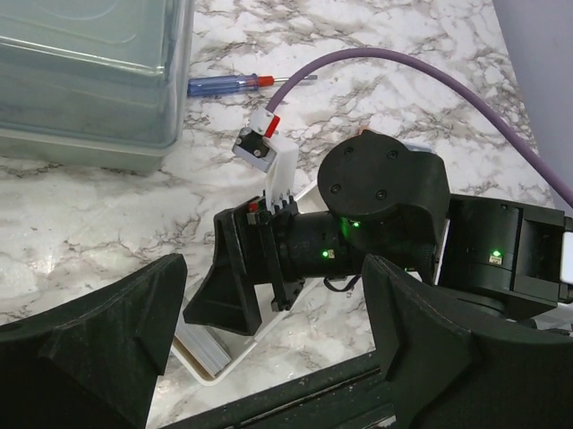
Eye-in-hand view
I'm wondering how far pixel 57,185 is from pixel 307,270. Use millimetres. Leave out the unit.
=> 301
Estimate the true distance between pixel 327,261 and pixel 220,173. Use millimetres. Leave out the unit.
=> 238
With pixel 124,227 as zero, what's the depth of pixel 321,24? Use millimetres. Leave out the unit.
=> 166
Can you tell how much farther the camera is from pixel 57,185 than from pixel 327,261? Use millimetres. Leave out the unit.
=> 109
